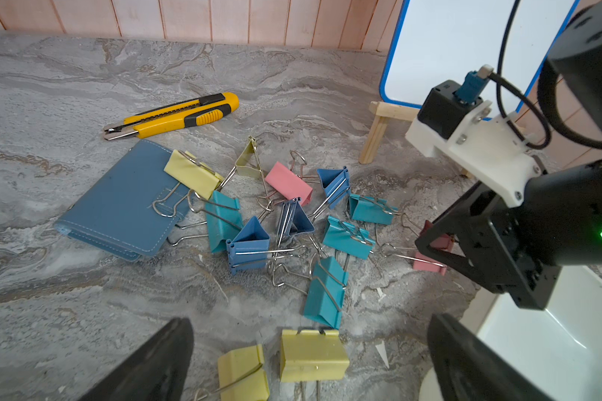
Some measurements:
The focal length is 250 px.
Say someone nudges the yellow-and-black utility knife at [193, 112] straight away from the middle of the picture. Would it slide left or right?
left
Suppose one were moved onto the camera's line of sight to the other, both keeping their distances. Which of the yellow-and-black utility knife at [193, 112] or the yellow clip at [313, 359] would be blocked?
the yellow-and-black utility knife
A crop window starts centred on the image; to move it farther from the yellow-and-black utility knife at [193, 112], should it slide right or left?
right
With y growing downward, would a filter keeping objects whose y is greater than the y of the yellow-and-black utility knife at [193, 112] keep the yellow clip at [313, 359]?
yes
Would a line sliding down from the top of the photo reach the pink clip at [283, 179] before the yellow-and-black utility knife at [193, 112]?
no
